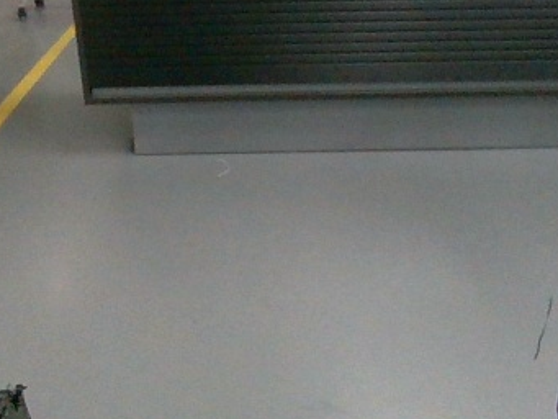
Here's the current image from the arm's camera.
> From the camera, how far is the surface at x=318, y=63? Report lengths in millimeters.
I'd say 1503 mm.
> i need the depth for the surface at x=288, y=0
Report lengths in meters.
About 1.438 m.
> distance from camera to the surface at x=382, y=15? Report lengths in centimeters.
Close to 146.8 cm.
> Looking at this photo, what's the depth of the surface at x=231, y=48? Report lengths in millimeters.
1473 mm or so.
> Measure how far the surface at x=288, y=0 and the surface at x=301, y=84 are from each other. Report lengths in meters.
Somewhere around 0.185 m.
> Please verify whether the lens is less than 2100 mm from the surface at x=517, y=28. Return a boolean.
true
